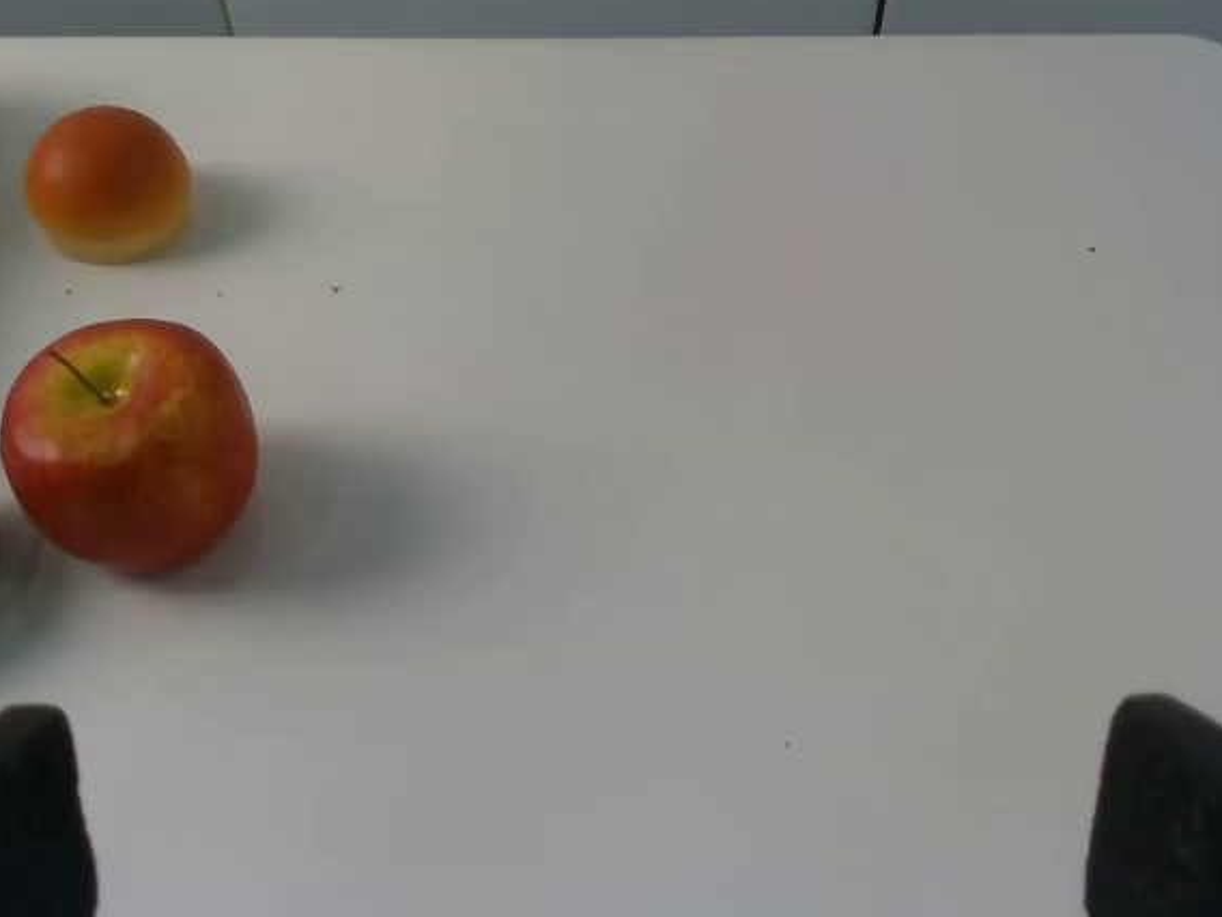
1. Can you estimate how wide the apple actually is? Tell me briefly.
Approximately 75 millimeters.
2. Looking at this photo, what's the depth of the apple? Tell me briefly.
Estimated at 401 millimeters.
